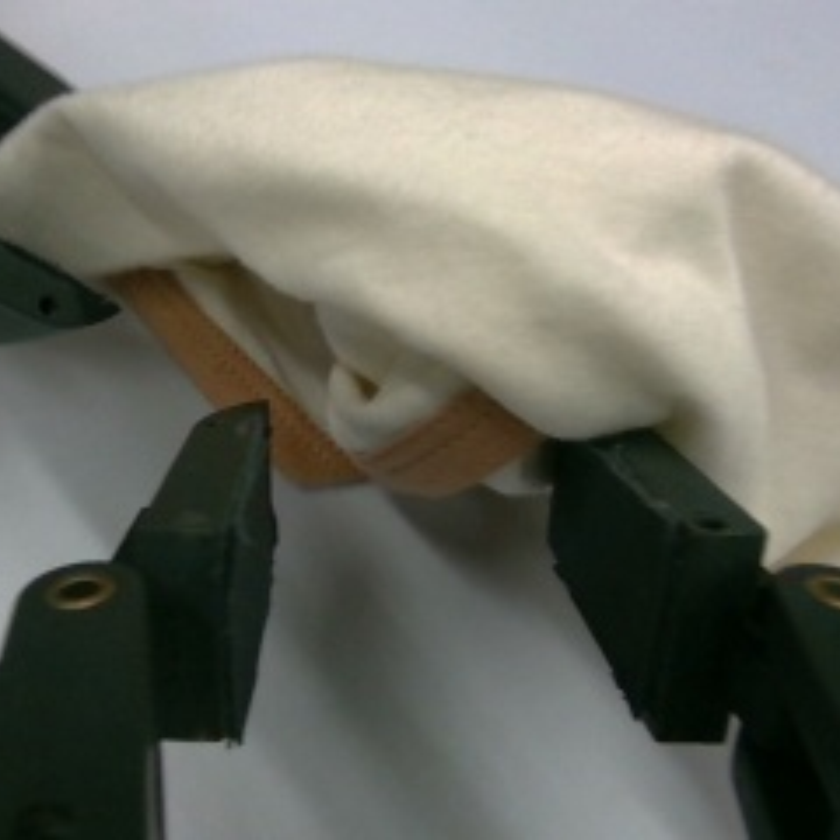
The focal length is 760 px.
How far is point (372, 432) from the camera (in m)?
0.099
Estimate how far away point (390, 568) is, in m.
0.139
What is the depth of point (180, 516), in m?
0.073
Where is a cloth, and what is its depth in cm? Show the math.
Position in the image: (481, 264)
Edges: (508, 491), (630, 107)
Apparent size = √((630 - 508)² + (491 - 107)²) = 403 px
True size ≈ 5.1 cm
Depth = focal length · true size / apparent size = 760 · 5.1 / 403 = 9.6 cm
